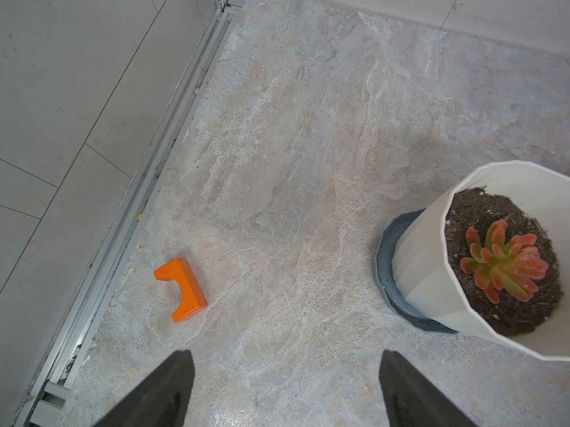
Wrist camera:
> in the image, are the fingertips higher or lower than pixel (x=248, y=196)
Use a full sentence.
In the image, the fingertips appear lower than pixel (x=248, y=196).
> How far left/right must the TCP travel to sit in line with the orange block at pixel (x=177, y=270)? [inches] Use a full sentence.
Laterally, the orange block at pixel (x=177, y=270) lies away from the gripper tips by 4.8 in left.
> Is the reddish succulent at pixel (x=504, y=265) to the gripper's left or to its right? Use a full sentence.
Relative to the end effector, the reddish succulent at pixel (x=504, y=265) falls on the right.
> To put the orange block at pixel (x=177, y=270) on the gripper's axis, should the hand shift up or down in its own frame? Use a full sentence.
In the gripper's frame, pointing straight at the orange block at pixel (x=177, y=270) requires the gripper to move down.
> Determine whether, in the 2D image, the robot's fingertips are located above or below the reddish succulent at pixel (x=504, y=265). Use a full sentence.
The robot's fingertips appear below the reddish succulent at pixel (x=504, y=265) in the 2D image.
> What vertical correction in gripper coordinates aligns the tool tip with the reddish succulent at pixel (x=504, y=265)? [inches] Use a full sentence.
The gripper's vertical error to the reddish succulent at pixel (x=504, y=265), expressed in its own frame, is 1.2 in down.
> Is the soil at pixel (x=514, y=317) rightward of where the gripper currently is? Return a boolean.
true
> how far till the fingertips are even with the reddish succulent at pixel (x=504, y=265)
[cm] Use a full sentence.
The axial distance from the jaws to the reddish succulent at pixel (x=504, y=265) is 10.0 cm.
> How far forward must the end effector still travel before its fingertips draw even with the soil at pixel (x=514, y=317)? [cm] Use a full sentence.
Moving straight along its axis, the tool tip reaches the level of the soil at pixel (x=514, y=317) after 8.5 cm.
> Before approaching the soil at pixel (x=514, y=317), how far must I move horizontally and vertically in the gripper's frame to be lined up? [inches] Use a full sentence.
Aligning the claw with the soil at pixel (x=514, y=317) in gripper coordinates takes 7.6 in right and 2.8 in down.
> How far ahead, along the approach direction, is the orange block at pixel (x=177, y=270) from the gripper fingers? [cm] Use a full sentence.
The gripper's remaining advance to be level with the orange block at pixel (x=177, y=270) is 15.2 cm.
